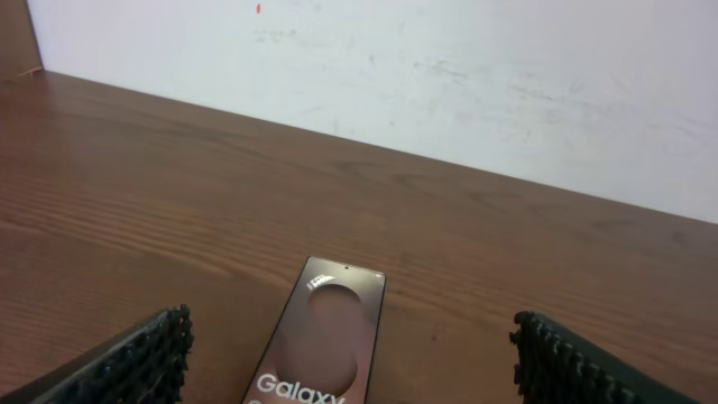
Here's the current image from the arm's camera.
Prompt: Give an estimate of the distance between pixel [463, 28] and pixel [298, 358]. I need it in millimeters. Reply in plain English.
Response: Going straight from pixel [463, 28] to pixel [298, 358] covers 481mm.

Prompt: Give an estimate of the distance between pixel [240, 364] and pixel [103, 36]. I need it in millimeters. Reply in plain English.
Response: Going straight from pixel [240, 364] to pixel [103, 36] covers 579mm.

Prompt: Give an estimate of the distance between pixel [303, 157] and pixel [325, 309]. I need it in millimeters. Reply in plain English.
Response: Going straight from pixel [303, 157] to pixel [325, 309] covers 277mm.

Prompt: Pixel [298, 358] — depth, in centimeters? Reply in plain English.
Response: The range from the camera to pixel [298, 358] is 25.4cm.

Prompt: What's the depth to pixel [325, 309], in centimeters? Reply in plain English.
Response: Relative to the camera, pixel [325, 309] sits at a depth of 30.1cm.

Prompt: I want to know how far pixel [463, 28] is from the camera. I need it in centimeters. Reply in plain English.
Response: Pixel [463, 28] is at a depth of 51.6cm.

